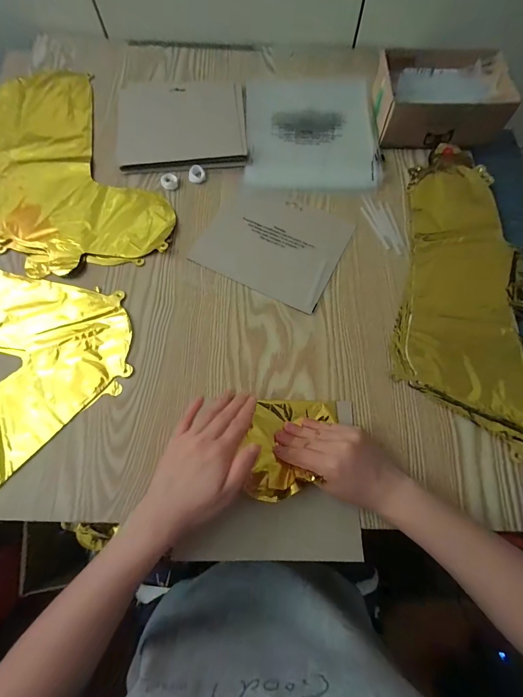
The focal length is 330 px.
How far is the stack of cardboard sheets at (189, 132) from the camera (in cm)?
53.4
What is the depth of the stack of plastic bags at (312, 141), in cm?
53.2
